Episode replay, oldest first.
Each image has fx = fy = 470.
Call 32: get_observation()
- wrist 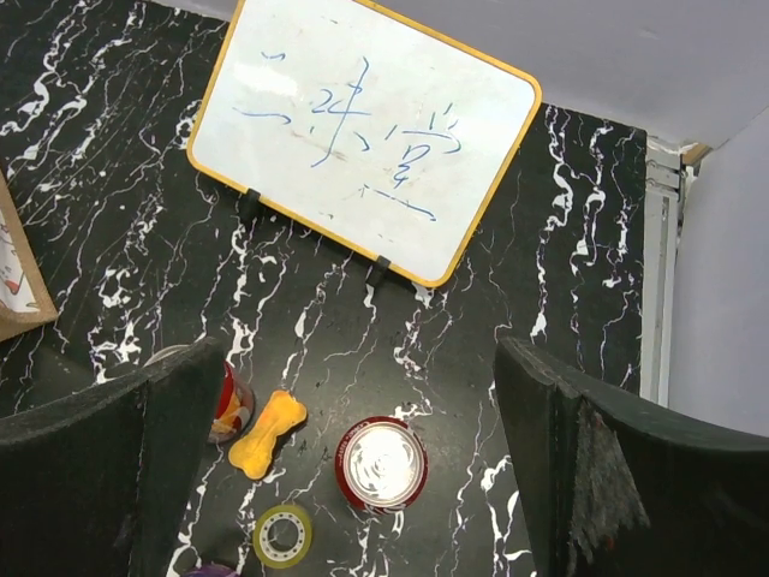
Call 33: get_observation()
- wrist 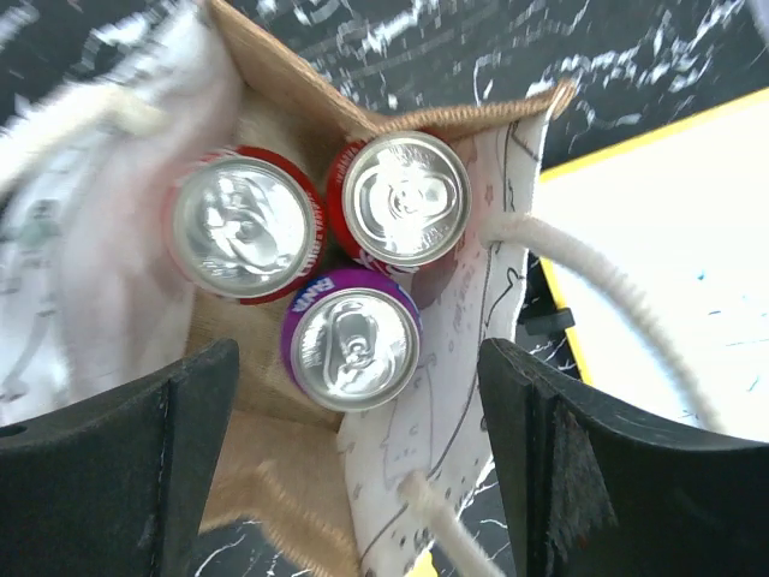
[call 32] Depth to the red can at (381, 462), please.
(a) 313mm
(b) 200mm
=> (a)
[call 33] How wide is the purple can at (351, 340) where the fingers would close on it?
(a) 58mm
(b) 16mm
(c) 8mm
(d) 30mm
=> (a)
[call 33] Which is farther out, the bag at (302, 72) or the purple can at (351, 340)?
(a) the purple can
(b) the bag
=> (a)
